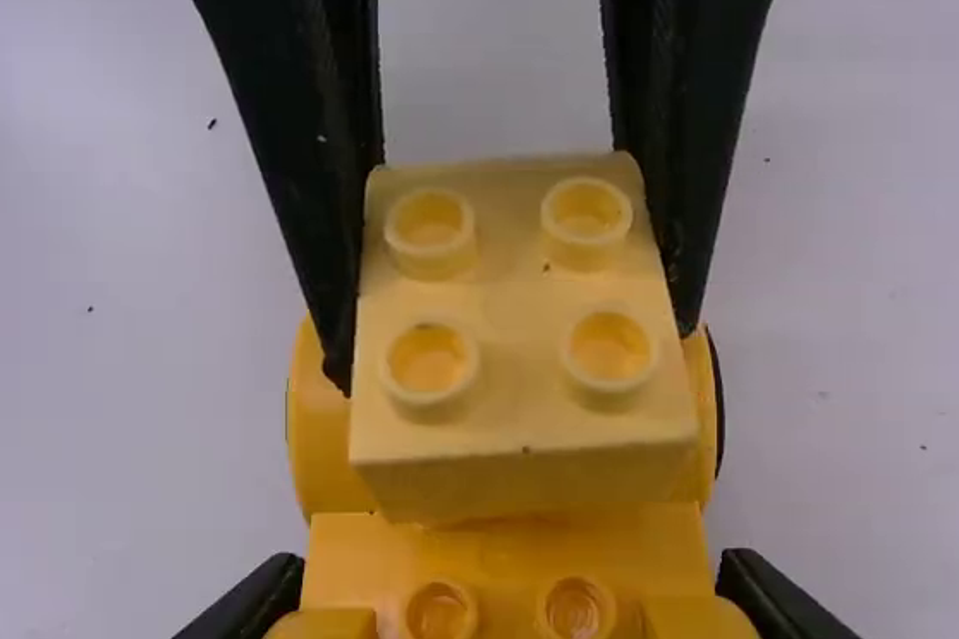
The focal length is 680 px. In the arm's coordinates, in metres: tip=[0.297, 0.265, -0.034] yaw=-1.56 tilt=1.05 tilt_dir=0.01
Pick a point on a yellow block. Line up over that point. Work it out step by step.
Yellow block: pixel (521, 387)
Where the gripper would land: (522, 591)
Offset right in the image ≈ 0.001 m
Offset up in the image ≈ 0.008 m
Image right, in the arm's axes = (cos(yaw), sin(yaw)) = (cos(-1.56), sin(-1.56)) = (0.011, -1.000)
Image up, in the arm's axes = (-sin(yaw), cos(yaw)) = (1.000, 0.011)
Move = offset right * image right + offset up * image up = 0.001 * (0.011, -1.000) + 0.008 * (1.000, 0.011) = (0.008, -0.001) m
Goal = tip + move = (0.297, 0.265) + (0.008, -0.001) = (0.305, 0.264) m
Distance to move = sqrt(0.008^2 + (-0.001)^2) = 0.008 m
Already lined up (within 0.02 m)? 0.008 < 0.02, so yes
